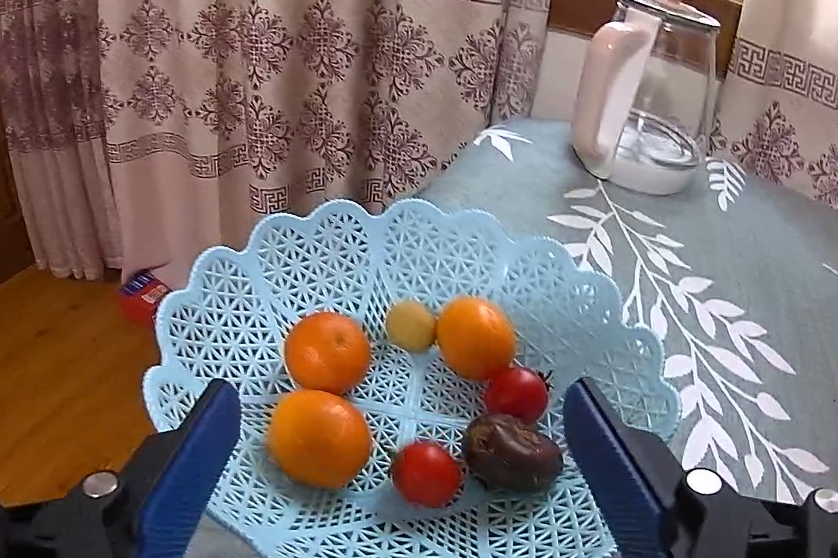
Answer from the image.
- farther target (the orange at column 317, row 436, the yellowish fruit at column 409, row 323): the yellowish fruit
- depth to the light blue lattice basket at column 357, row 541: 6.0 inches
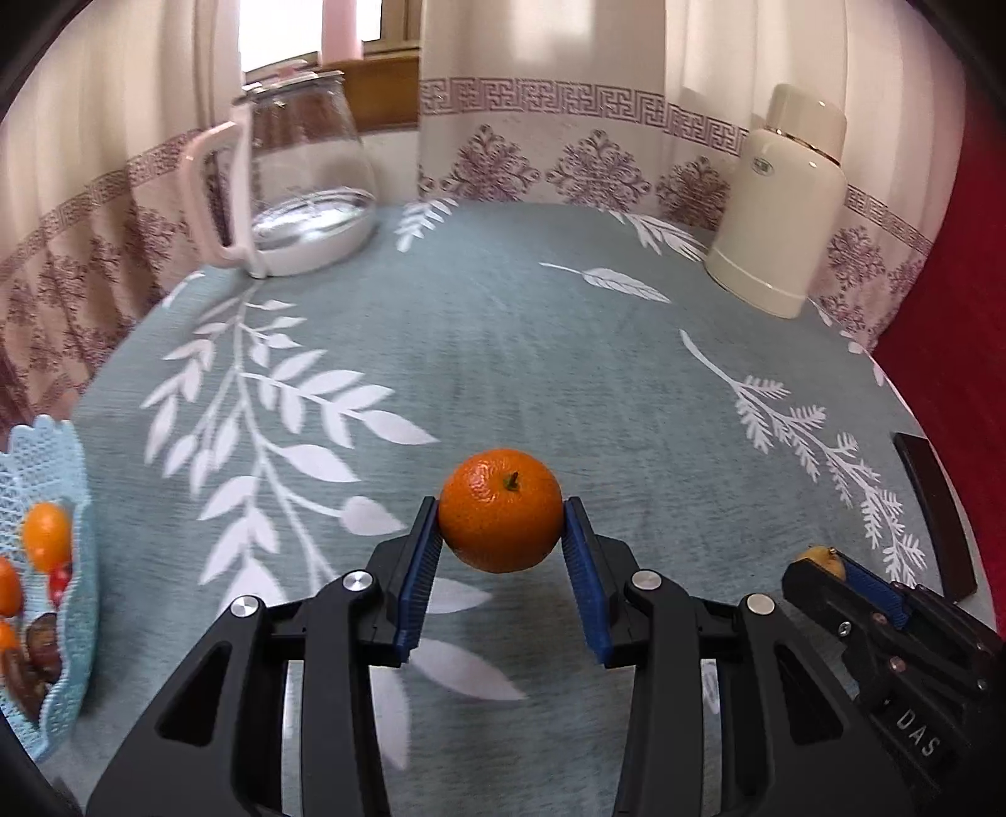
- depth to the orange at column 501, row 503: 4.1 inches
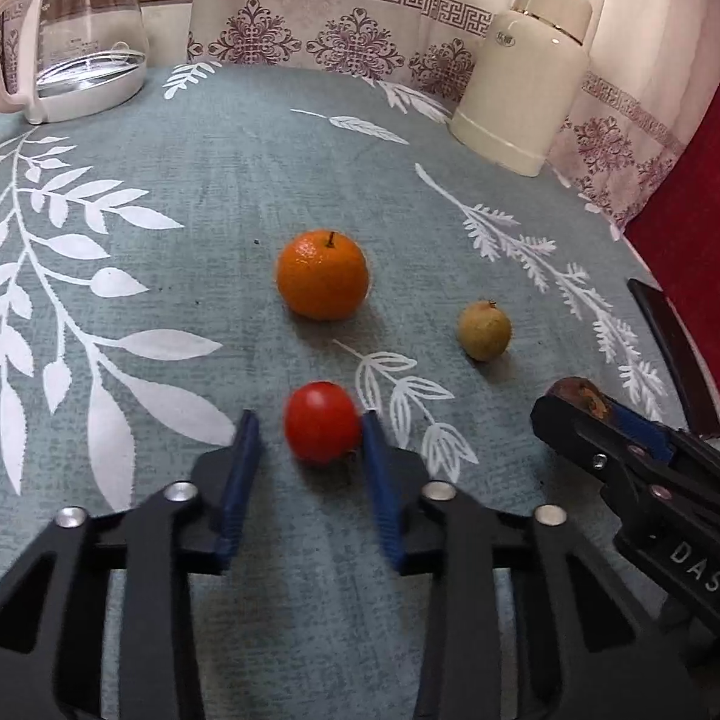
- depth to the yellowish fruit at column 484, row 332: 6.1 inches
